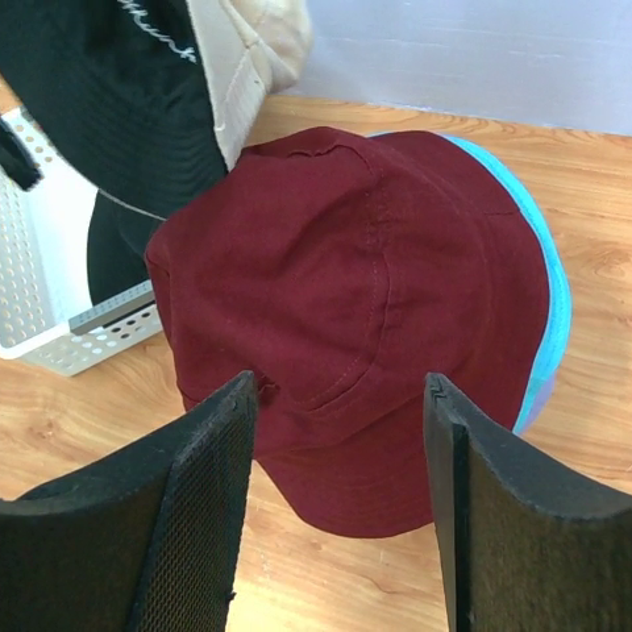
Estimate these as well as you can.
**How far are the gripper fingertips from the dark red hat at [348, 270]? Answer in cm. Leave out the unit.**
9.5

